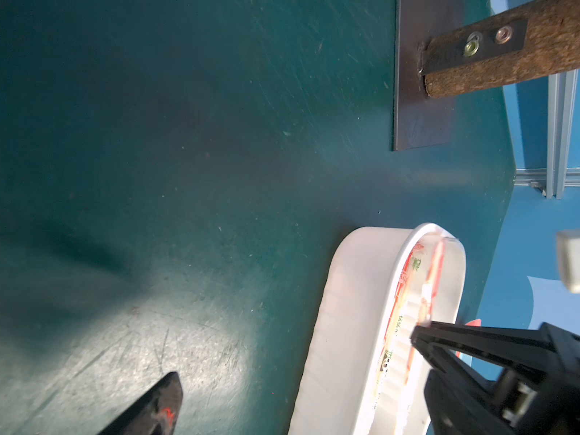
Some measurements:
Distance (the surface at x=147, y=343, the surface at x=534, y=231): 82.6cm.
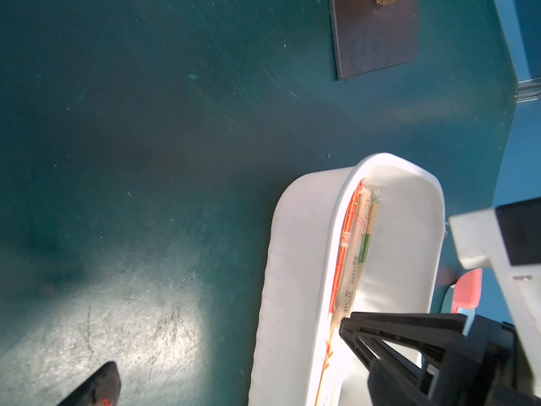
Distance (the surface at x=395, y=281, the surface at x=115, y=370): 24.1cm.
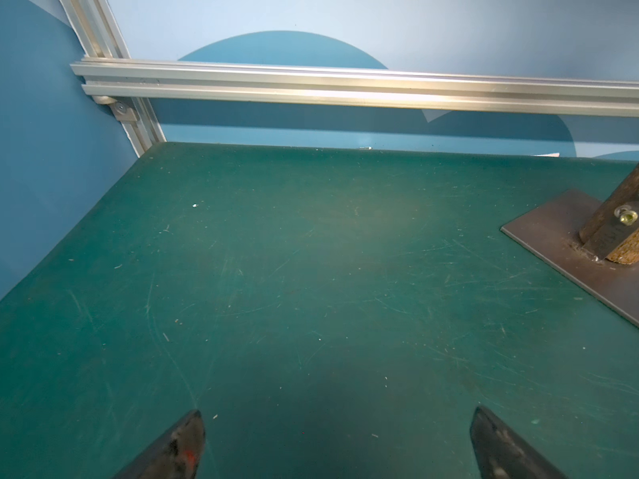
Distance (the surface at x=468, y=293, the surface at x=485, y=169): 19.5cm.
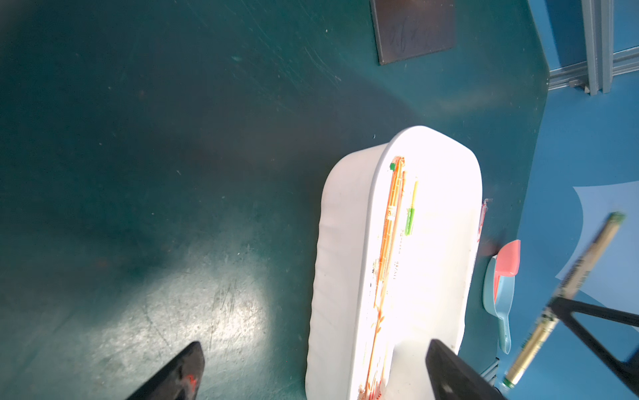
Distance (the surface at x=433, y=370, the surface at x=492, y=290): 47.8cm.
